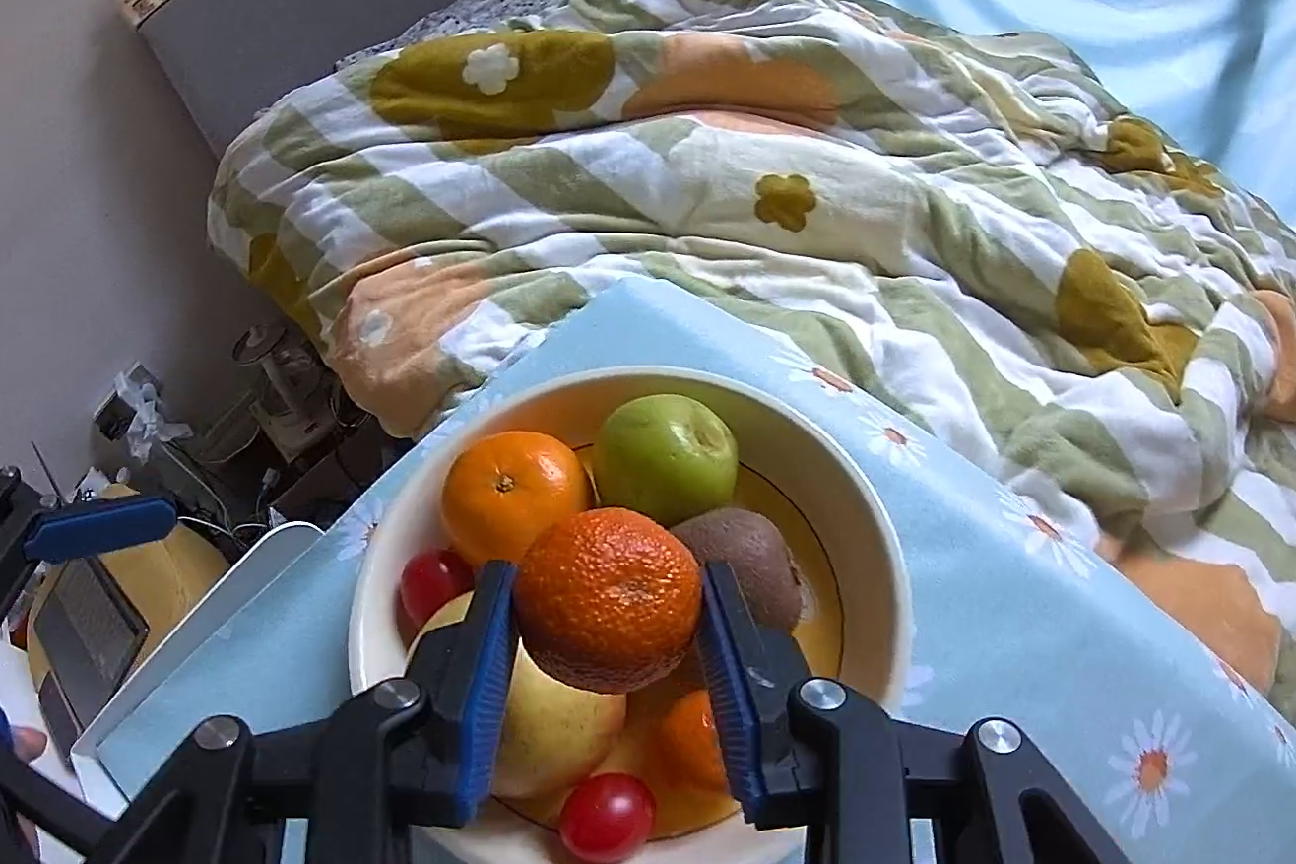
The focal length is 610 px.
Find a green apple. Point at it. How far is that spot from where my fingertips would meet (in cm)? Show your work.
Where the fingertips would meet: pixel (606, 594), depth ≈ 12.9 cm
Green apple: pixel (663, 463), depth ≈ 20.2 cm
Forward = object depth − fingertip depth = 20.2 − 12.9 = 7.3 cm
Right of the fingertips ≈ 1.9 cm
Down from the fingertips ≈ -2.5 cm
Total distance = √(forward² + right² + down²) = √(7.3² + 1.9² + (-2.5)²) = 7.9 cm
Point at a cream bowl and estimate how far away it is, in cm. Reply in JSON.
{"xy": [784, 445], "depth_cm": 22.4}
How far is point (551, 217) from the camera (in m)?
0.656
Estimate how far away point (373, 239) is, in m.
0.686
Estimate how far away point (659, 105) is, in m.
0.675
